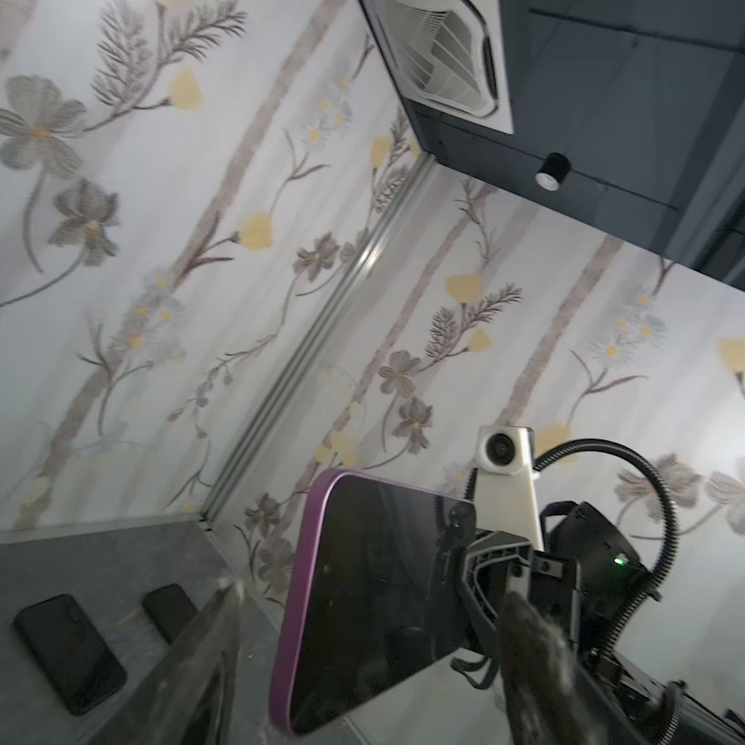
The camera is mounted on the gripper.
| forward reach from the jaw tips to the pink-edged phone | 38 mm |
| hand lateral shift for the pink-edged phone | 3 mm to the right |
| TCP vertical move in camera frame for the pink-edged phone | down |
